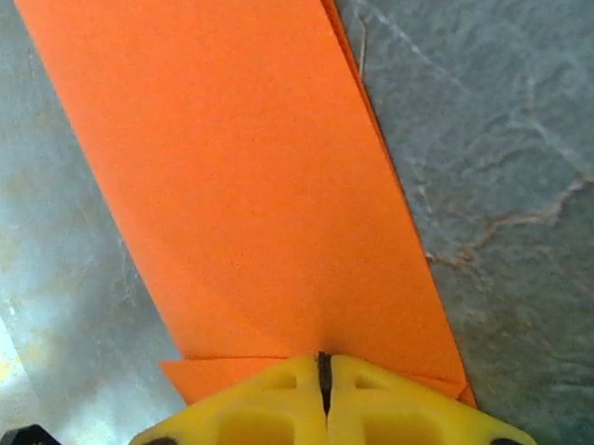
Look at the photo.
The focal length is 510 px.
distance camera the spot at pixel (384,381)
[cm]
8 centimetres
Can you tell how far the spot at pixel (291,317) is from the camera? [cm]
10 centimetres
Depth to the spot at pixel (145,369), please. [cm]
20 centimetres
